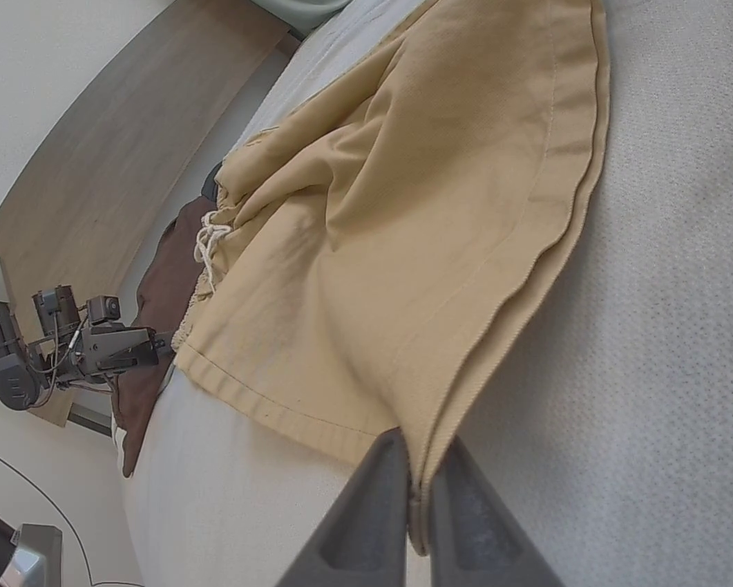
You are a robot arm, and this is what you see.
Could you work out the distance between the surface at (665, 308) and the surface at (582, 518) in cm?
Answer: 5.5
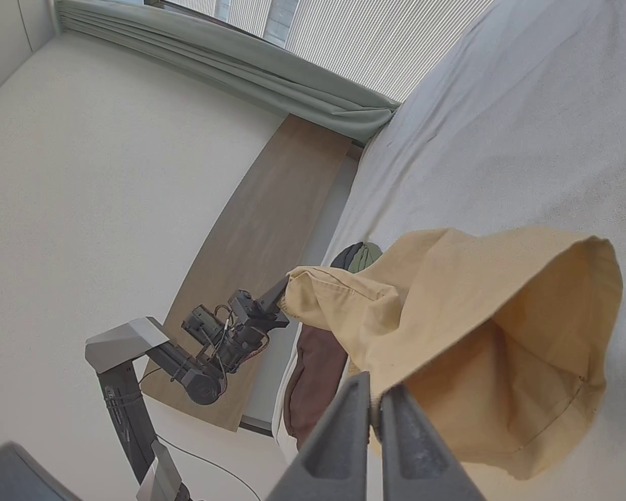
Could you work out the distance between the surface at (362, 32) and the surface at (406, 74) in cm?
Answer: 28.2
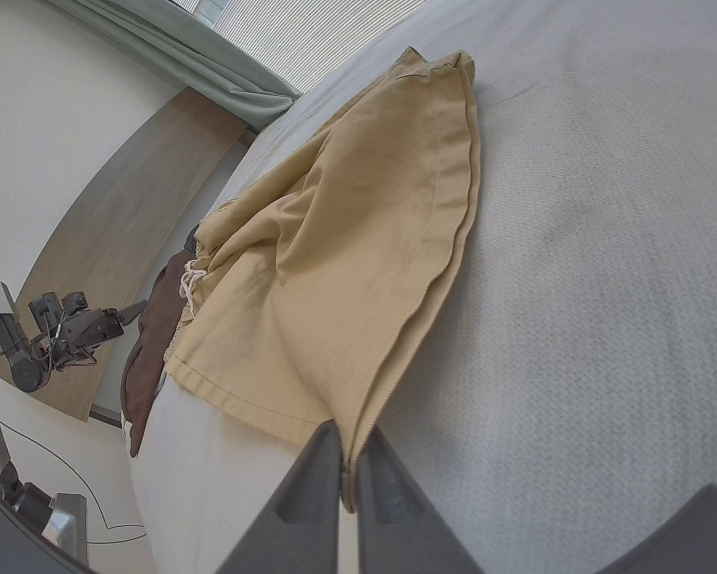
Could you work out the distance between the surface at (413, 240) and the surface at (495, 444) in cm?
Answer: 9.2
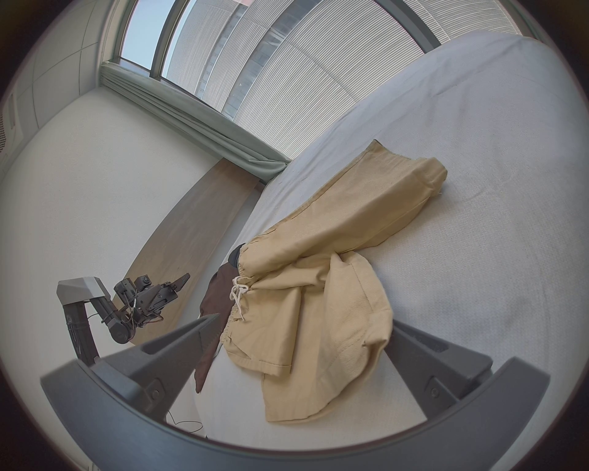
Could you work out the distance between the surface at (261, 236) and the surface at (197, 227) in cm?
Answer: 70.7
